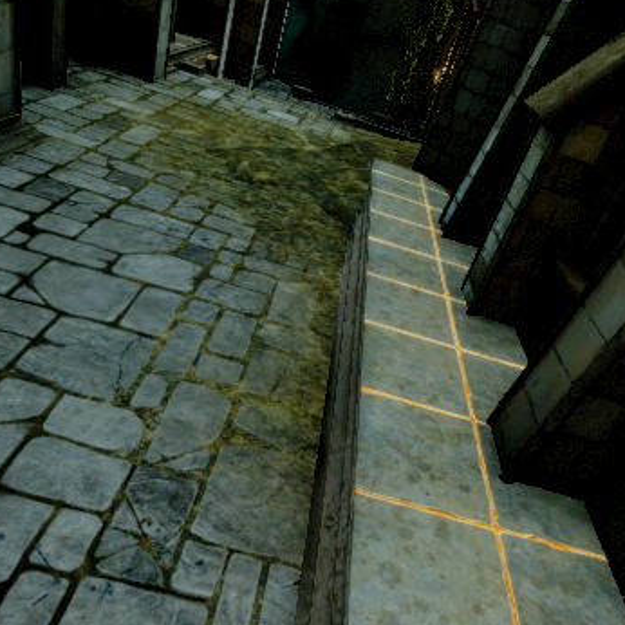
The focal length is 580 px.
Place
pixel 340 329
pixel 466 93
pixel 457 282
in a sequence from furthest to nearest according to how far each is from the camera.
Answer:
pixel 466 93 → pixel 457 282 → pixel 340 329

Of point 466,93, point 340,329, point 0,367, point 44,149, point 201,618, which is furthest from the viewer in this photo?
point 466,93

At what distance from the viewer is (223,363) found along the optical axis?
4725 millimetres

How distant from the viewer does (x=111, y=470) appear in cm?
345

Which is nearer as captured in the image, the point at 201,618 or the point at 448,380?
the point at 201,618

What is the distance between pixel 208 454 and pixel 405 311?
2.79 m

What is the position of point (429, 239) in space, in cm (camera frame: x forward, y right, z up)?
(802, 160, 96)

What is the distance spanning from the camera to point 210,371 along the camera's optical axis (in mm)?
4596

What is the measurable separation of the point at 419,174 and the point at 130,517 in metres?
9.30

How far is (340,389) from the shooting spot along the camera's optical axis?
4.74 m

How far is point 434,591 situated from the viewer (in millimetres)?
2933

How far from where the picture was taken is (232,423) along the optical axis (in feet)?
13.5

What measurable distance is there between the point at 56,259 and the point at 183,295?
1176 millimetres

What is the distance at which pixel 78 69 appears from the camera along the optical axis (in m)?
11.8

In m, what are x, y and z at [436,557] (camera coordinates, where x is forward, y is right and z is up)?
(3.14, 0.71, -1.40)

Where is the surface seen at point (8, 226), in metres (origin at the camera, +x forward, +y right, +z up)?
(5.72, -2.90, 0.78)

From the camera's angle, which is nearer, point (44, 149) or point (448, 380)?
point (448, 380)

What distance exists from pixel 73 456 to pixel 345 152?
9377 mm

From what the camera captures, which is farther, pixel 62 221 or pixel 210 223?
pixel 210 223

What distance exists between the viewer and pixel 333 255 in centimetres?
736

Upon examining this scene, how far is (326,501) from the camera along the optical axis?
11.8 ft

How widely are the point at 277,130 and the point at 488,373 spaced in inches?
331

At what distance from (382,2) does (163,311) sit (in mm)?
31159
